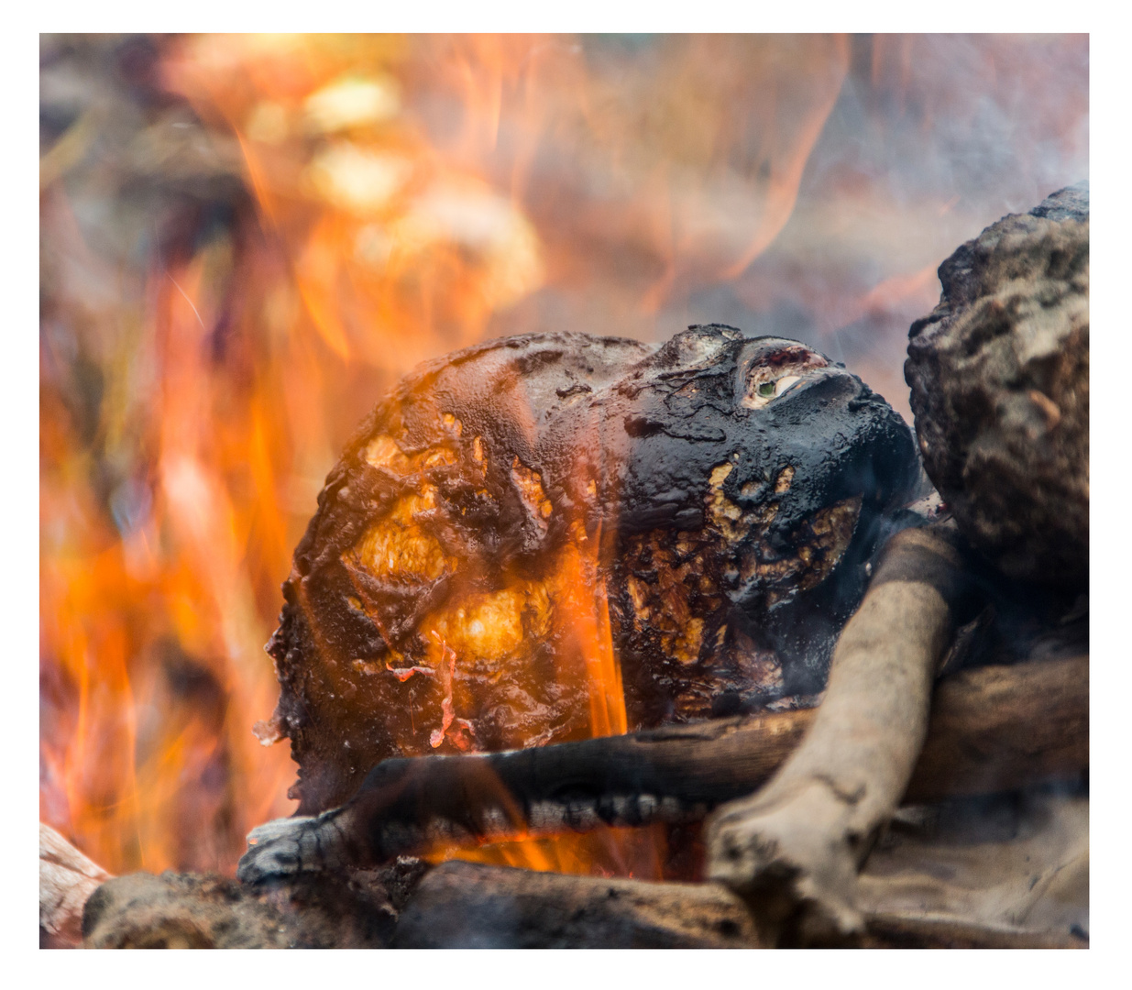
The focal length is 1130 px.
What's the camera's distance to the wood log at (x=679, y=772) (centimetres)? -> 29 centimetres
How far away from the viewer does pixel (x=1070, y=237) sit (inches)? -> 11 inches
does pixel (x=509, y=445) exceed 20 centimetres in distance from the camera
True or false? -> true
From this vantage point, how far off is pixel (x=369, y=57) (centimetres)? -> 35 centimetres
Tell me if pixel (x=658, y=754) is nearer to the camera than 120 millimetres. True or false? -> false
